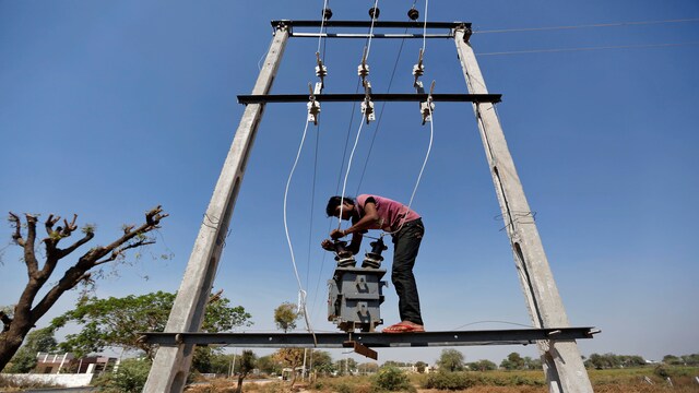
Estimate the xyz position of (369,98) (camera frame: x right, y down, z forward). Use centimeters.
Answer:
(25, -120, 384)

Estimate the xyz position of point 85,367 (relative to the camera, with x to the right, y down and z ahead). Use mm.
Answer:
(-44451, 28806, 52688)

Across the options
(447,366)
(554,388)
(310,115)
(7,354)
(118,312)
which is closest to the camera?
(554,388)

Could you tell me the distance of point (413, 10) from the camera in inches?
197

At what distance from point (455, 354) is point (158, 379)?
8011 cm

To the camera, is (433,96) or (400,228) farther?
(433,96)

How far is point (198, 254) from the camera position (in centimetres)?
284

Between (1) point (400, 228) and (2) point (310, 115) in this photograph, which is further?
(2) point (310, 115)

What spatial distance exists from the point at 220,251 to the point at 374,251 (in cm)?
154

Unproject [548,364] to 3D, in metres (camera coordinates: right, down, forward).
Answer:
(1.72, 1.45, 2.70)

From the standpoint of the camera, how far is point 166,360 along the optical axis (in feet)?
7.89

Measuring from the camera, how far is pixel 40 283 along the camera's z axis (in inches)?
374

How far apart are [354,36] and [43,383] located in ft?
152

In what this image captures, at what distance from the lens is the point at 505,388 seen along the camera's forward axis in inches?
1101

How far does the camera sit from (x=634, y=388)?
862 inches

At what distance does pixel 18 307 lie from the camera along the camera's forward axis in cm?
905

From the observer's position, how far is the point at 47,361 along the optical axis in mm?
49844

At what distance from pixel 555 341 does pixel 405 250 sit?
139 cm

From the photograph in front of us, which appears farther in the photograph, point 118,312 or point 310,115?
point 118,312

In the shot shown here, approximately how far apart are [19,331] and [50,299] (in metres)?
1.00

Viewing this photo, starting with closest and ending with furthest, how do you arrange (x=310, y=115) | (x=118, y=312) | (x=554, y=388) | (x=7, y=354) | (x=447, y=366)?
(x=554, y=388)
(x=310, y=115)
(x=7, y=354)
(x=118, y=312)
(x=447, y=366)

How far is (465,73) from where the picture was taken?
14.0 feet

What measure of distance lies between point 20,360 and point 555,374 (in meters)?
70.3
